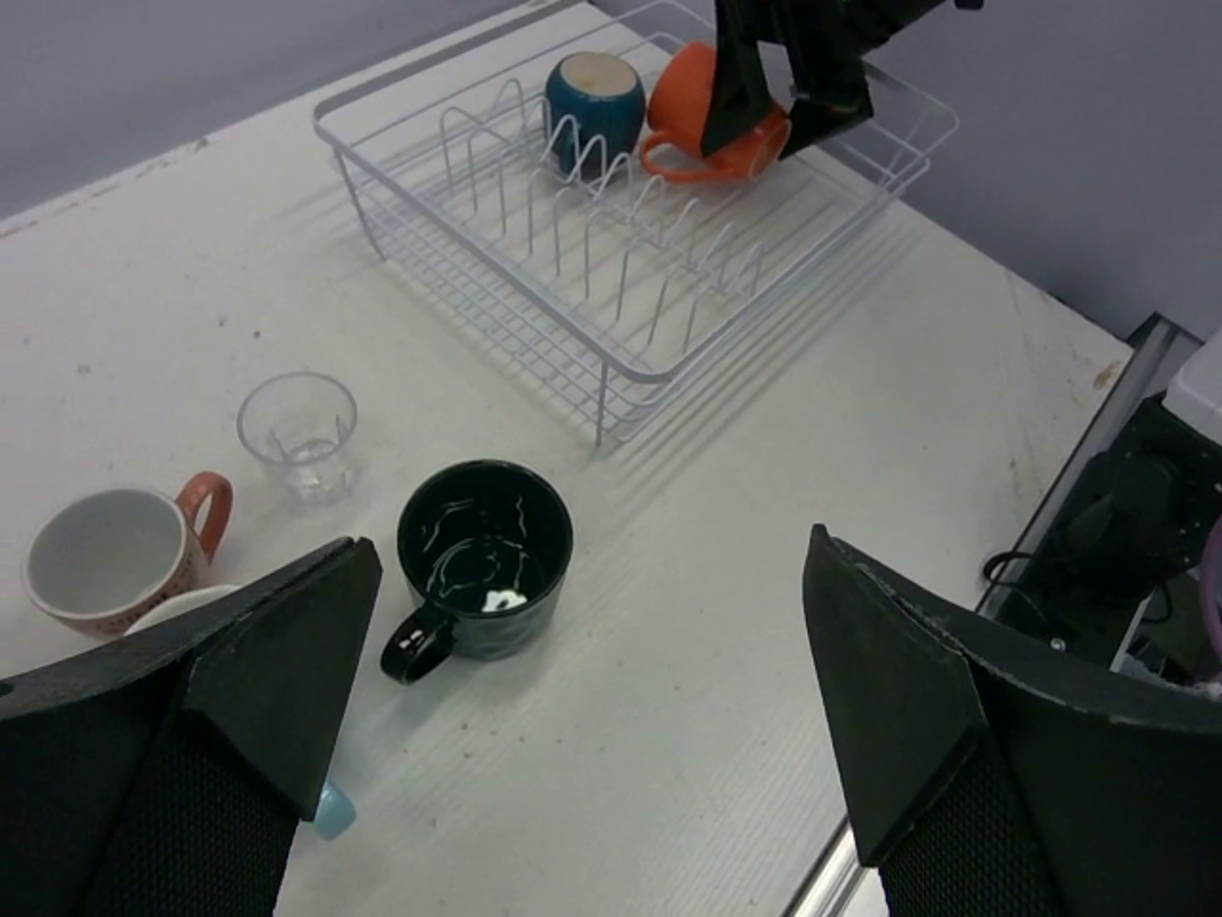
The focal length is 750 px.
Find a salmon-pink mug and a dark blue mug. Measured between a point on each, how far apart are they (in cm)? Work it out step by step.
Salmon-pink mug: at (121, 549), depth ≈ 36.9 cm
Dark blue mug: at (592, 86), depth ≈ 58.5 cm
Difference across the image ≈ 41.0 cm
Depth difference = 58.5 − 36.9 = 21.6 cm
Distance = √(difference across the image² + depth difference²) = √(41.0² + 21.6²) = 46.3 cm
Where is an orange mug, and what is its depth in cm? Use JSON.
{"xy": [680, 100], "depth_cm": 60.6}
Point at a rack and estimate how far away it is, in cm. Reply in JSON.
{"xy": [608, 287], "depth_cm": 59.3}
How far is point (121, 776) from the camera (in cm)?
7.5
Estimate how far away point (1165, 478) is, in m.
0.404
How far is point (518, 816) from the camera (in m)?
0.390
